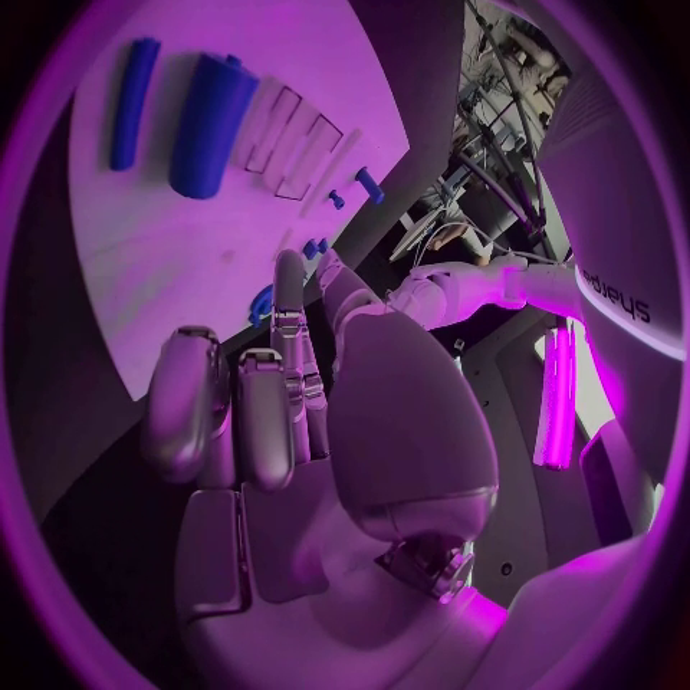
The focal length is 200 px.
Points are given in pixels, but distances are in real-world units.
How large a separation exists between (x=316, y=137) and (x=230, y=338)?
331 mm

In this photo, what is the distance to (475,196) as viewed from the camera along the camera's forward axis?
1084 mm

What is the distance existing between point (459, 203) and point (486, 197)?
22.1 cm

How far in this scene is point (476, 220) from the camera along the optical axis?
1126 millimetres

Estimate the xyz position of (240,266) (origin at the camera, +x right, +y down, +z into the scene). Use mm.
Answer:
(-120, -75, 212)

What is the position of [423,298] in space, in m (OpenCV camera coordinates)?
(0.160, -0.070, 0.348)

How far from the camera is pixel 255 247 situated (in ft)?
0.678

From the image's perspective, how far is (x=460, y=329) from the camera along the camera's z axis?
285.2 centimetres

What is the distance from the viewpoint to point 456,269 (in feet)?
1.185

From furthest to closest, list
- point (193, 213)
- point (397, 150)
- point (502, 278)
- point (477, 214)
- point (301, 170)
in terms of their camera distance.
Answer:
point (477, 214) → point (502, 278) → point (397, 150) → point (301, 170) → point (193, 213)

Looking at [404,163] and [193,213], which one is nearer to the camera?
[193,213]

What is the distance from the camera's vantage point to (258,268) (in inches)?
9.69

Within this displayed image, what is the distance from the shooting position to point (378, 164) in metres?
0.244

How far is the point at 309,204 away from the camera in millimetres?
215

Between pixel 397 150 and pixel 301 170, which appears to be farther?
pixel 397 150

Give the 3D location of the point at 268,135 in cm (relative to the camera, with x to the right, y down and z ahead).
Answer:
(-4.9, -11.3, 9.8)

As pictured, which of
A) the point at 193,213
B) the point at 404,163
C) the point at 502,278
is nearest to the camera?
the point at 193,213

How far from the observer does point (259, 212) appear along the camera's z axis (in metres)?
0.167

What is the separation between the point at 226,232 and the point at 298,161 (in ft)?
0.272

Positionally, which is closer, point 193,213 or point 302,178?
point 193,213

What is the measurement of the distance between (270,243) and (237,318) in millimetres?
140

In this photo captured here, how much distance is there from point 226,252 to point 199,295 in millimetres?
53

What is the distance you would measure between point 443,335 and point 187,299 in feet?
10.893
